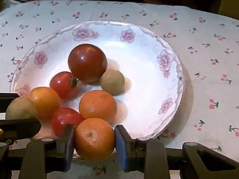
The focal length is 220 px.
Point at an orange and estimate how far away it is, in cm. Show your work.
Pixel: (94, 143)
Endpoints: (94, 117), (94, 161)
Span in pixels = 161 − 117 = 44 px
True span ≈ 2.8 cm
Depth = focal length × true span / span in pixels = 220 × 2.8 / 44 = 14.0 cm
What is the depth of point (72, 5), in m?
0.380
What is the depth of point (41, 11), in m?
0.379
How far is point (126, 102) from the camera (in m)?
0.227
